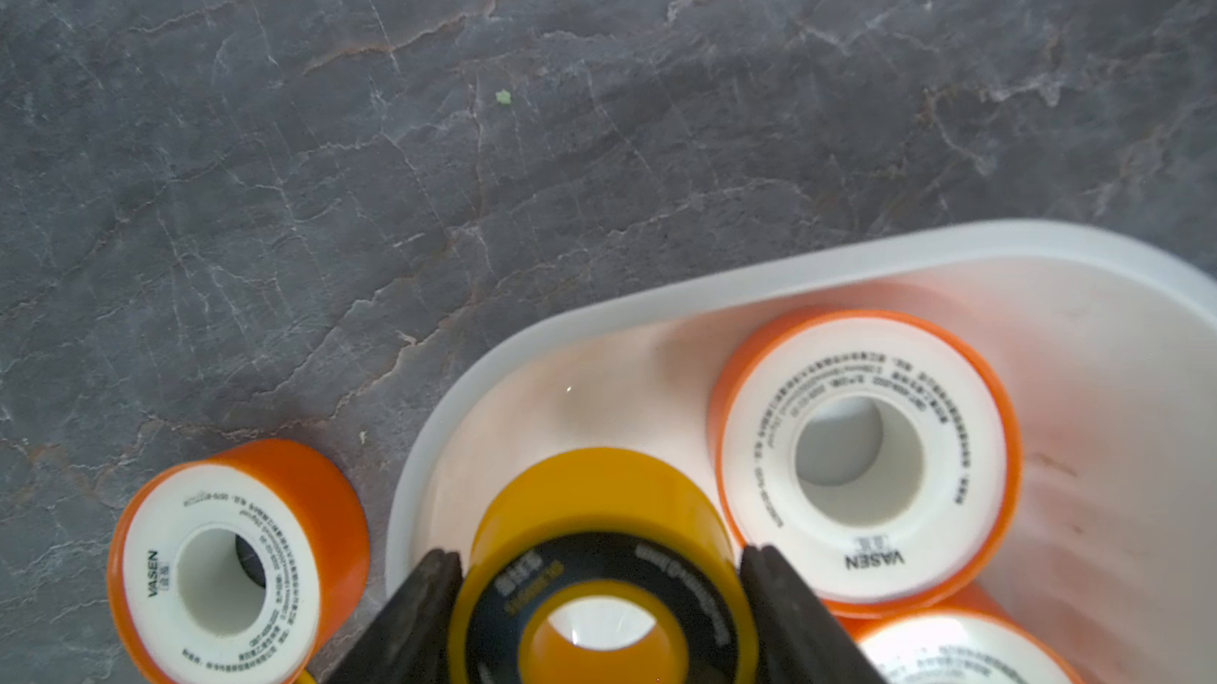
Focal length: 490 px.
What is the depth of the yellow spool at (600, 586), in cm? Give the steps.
Real span ≈ 4.6 cm
Edge pixels: (462, 586), (740, 586)
Apparent span = 740 - 462 = 278 px
Depth = focal length × real span / apparent span = 490 × 4.6 / 278 = 8.1 cm
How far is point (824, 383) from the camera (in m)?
0.12
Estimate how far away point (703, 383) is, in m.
0.15
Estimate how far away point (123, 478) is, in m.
0.18
